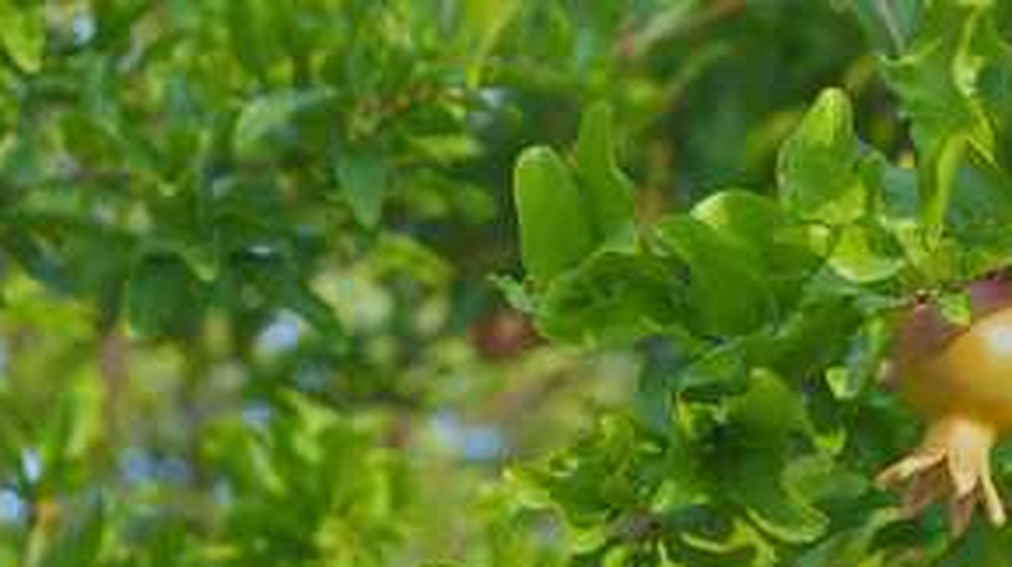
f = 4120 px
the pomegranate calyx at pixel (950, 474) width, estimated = 0.04 meters.
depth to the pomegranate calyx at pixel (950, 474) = 1.24 meters.
